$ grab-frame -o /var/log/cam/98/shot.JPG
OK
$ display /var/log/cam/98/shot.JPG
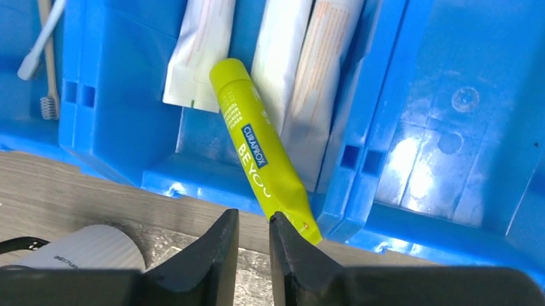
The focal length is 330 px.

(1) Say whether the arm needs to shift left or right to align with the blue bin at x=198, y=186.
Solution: left
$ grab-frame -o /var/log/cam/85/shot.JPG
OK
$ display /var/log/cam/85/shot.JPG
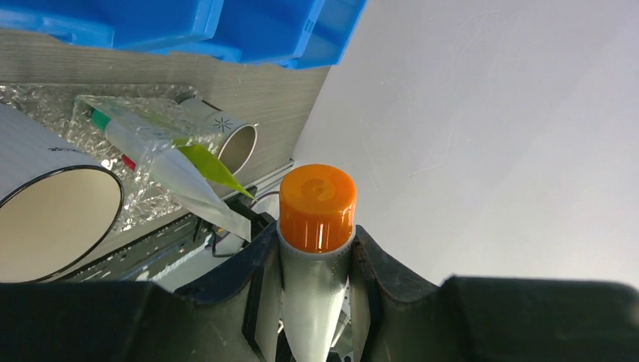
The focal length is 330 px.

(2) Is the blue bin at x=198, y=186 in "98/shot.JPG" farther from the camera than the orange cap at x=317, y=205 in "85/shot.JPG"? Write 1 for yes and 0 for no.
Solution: 1
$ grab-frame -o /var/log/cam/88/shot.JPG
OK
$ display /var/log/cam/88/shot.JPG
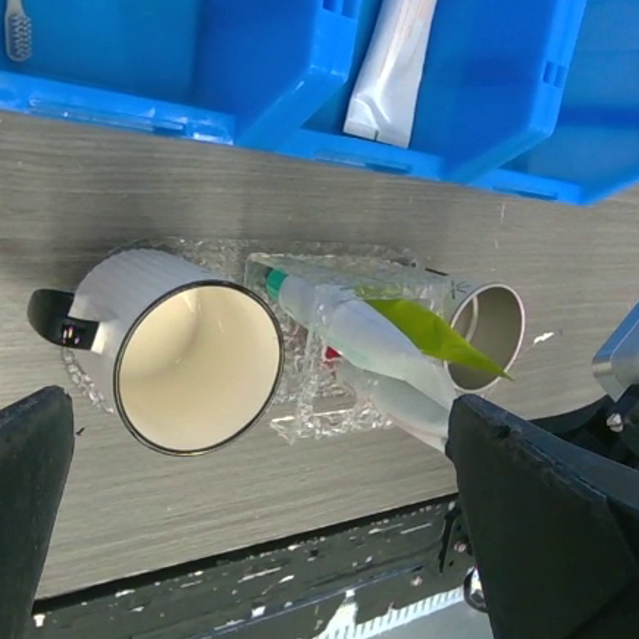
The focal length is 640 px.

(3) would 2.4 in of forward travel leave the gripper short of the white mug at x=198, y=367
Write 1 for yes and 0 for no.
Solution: 1
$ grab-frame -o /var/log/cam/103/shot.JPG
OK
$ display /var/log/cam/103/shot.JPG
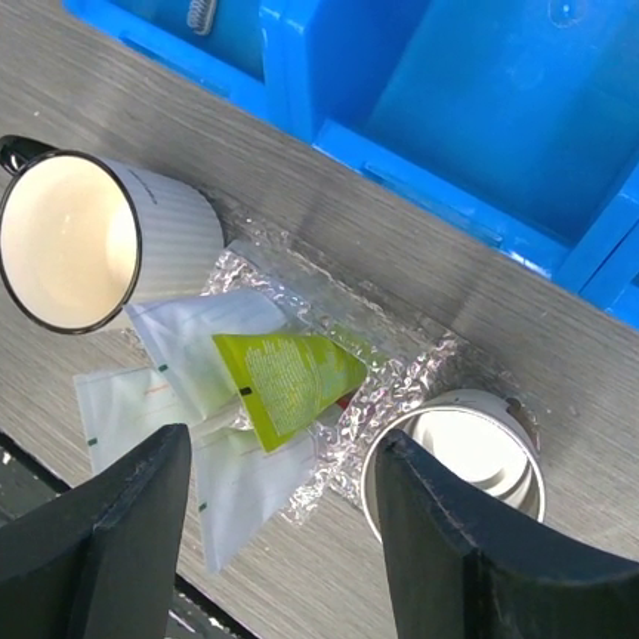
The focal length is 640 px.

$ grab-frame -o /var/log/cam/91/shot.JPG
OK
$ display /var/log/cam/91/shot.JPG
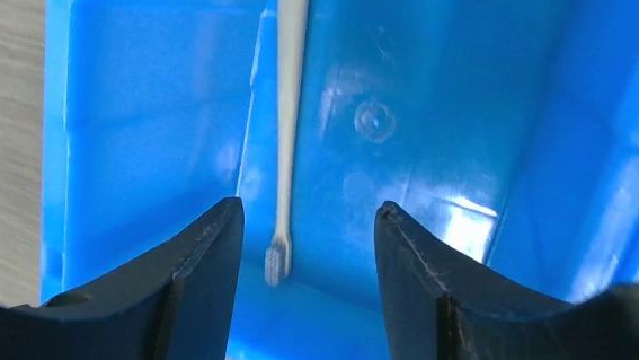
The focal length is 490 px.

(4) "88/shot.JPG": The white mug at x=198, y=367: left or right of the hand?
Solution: left
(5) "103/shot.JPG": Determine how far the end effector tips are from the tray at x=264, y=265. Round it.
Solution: 7 in
